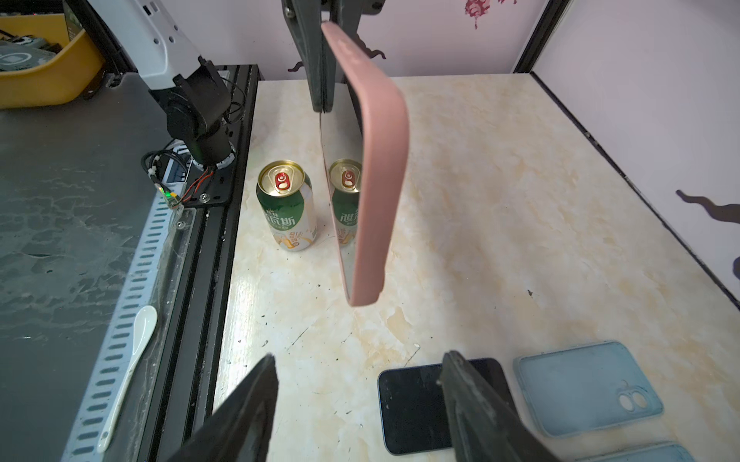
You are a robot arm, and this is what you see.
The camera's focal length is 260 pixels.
teleop check: sideways distance from claw to the pink phone case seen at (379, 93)? 0.4 centimetres to the right
For the gripper to line up with the pink phone case, what vertical move in the gripper's own frame is needed? 8.6 centimetres up
